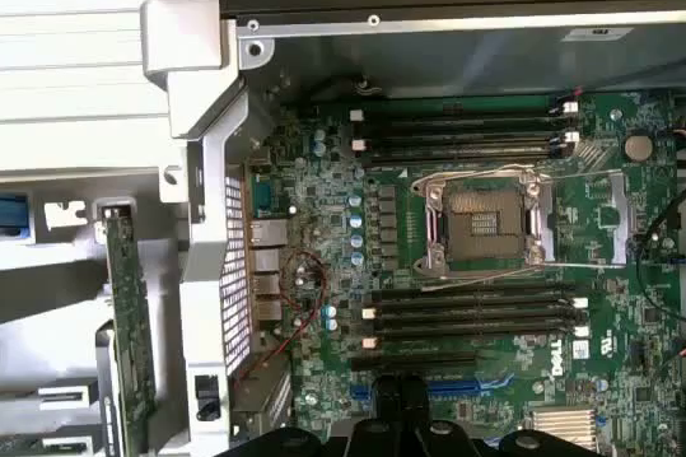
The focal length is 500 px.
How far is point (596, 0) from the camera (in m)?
0.211
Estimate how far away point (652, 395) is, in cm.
36.2
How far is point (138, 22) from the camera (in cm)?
37.2
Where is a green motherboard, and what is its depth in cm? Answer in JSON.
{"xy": [606, 372], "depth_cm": 36.2}
